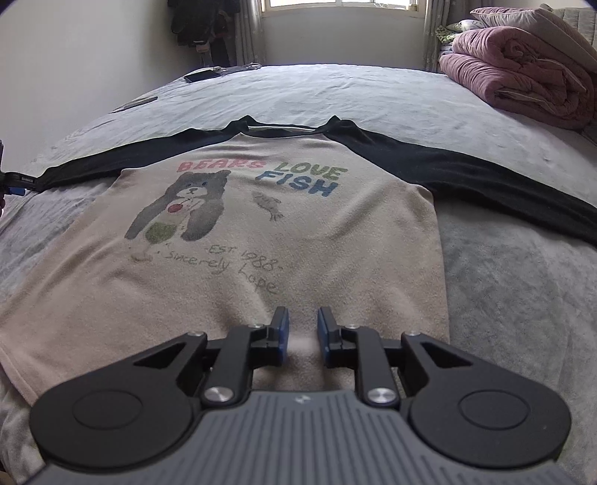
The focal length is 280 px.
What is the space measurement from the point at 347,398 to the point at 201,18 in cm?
258.2

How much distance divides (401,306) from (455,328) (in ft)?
0.13

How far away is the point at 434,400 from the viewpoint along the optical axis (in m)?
0.05

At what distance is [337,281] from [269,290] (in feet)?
0.15

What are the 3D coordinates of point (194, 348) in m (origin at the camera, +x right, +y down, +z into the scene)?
(-0.033, 0.031, 0.079)

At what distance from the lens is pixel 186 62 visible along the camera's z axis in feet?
6.55

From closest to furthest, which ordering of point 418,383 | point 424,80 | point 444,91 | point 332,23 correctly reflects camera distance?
point 418,383
point 444,91
point 424,80
point 332,23

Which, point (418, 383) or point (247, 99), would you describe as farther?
point (247, 99)

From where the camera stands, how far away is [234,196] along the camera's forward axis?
0.26 meters

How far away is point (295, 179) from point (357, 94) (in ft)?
1.58

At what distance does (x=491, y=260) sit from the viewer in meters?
0.19

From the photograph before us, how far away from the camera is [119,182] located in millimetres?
312

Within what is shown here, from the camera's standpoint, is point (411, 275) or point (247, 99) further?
point (247, 99)

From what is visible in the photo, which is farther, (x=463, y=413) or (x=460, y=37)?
(x=460, y=37)

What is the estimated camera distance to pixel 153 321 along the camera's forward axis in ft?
0.53

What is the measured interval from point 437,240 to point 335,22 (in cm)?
250.6

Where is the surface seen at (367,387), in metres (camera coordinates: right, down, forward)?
(0.017, 0.035, 0.063)

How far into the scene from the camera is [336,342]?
100 millimetres

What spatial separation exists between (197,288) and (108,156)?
1.443ft

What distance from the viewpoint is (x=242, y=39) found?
6.381ft

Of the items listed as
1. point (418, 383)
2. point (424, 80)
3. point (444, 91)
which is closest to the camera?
point (418, 383)

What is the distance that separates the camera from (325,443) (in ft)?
0.15

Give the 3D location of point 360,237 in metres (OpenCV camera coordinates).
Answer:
(0.047, -0.009, 0.213)
